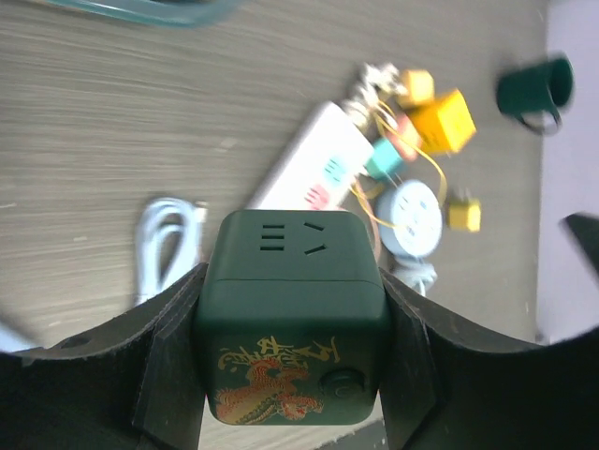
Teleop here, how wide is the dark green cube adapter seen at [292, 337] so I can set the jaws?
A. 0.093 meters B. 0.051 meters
B
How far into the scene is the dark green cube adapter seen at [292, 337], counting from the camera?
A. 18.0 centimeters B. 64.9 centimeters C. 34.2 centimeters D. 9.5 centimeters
D
